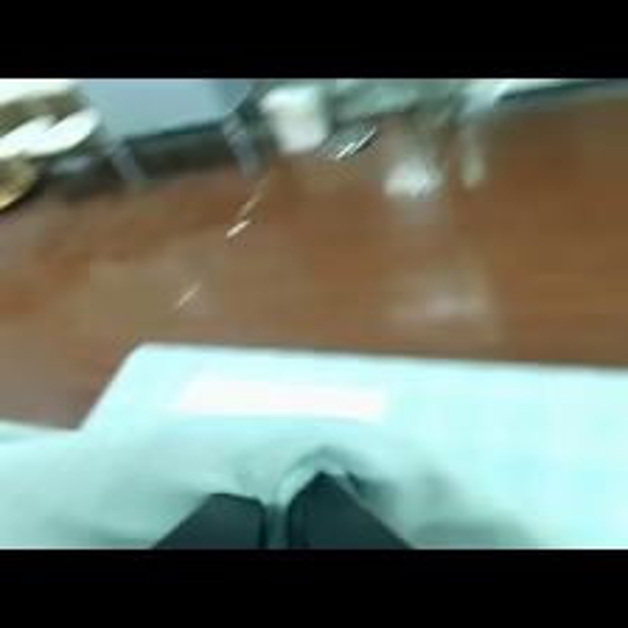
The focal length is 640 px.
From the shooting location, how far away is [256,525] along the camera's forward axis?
0.15 meters

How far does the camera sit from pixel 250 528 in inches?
5.62

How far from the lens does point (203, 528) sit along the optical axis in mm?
139

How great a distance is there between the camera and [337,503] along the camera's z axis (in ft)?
0.51
